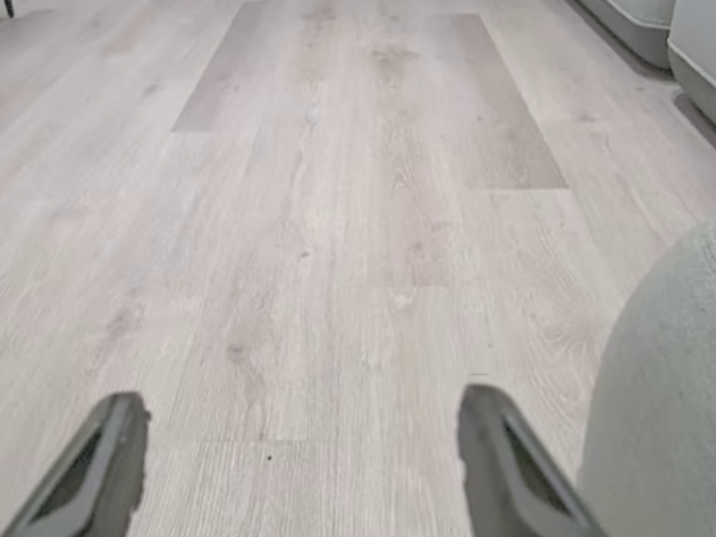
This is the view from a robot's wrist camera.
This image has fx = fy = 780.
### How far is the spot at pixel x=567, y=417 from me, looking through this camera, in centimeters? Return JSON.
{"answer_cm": 85.6}

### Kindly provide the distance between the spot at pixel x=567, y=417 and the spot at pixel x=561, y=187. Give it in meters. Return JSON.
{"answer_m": 0.593}

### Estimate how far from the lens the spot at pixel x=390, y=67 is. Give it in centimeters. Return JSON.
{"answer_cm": 201.1}

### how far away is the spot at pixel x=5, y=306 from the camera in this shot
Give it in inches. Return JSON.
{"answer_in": 42.3}

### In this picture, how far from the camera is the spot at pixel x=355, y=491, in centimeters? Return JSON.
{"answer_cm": 77.0}

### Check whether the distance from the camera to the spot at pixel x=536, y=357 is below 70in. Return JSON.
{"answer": true}

